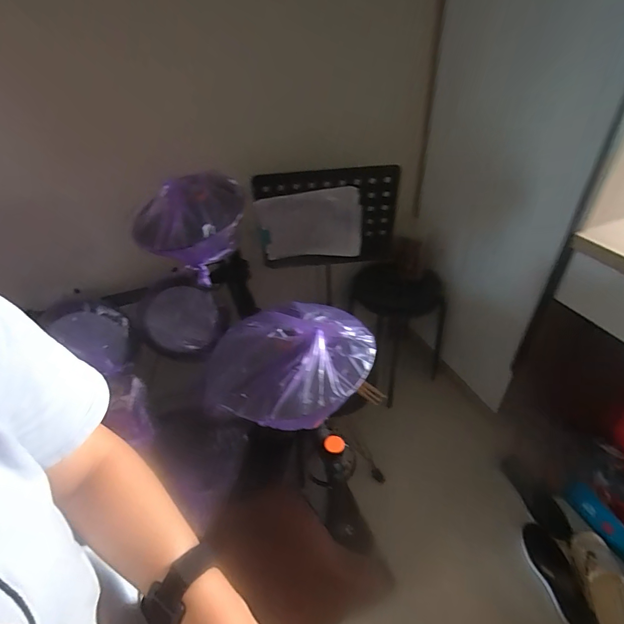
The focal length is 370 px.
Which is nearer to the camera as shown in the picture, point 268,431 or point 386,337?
point 268,431

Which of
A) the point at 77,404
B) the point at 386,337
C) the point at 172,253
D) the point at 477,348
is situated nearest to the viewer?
the point at 77,404

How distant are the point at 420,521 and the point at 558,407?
2.118 feet

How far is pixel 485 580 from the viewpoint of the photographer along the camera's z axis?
1234mm

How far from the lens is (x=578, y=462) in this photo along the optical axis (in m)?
1.16

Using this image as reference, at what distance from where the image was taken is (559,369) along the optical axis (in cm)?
119.5

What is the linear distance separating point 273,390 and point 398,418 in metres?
1.07

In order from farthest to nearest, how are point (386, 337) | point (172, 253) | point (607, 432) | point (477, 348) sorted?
point (386, 337) > point (477, 348) > point (607, 432) > point (172, 253)

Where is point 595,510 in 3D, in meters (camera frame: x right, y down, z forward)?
(0.839, 0.588, 1.087)

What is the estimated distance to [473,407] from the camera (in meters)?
1.41

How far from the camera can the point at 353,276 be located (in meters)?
1.18

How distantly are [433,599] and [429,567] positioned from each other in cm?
9.1

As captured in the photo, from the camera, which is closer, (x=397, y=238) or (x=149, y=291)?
(x=149, y=291)

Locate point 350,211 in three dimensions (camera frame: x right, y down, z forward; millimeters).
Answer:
(110, -285, 1041)

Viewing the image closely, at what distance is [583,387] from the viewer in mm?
1159

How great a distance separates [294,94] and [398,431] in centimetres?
128.7

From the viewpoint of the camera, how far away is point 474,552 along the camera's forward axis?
1279 mm

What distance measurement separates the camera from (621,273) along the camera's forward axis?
826 mm

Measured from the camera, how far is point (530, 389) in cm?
127.2

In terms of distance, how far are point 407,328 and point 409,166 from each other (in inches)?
29.06

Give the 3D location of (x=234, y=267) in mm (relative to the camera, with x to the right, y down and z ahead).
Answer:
(-224, -129, 1069)

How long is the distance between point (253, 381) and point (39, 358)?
1.221 feet

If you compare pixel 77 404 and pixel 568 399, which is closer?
pixel 77 404
